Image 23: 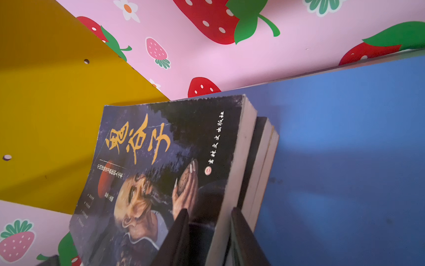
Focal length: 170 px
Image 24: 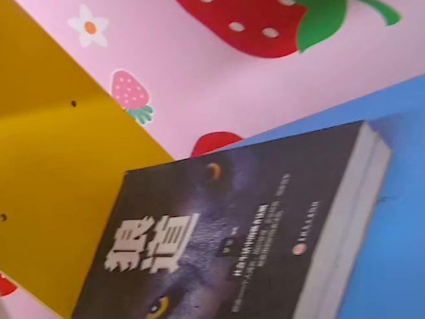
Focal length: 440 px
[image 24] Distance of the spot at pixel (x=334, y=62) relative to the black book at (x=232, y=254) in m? 0.338 metres
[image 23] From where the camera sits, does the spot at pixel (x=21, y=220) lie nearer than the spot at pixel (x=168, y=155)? no
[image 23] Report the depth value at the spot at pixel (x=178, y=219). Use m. 0.085 metres
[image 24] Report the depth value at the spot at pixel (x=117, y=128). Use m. 0.443 metres
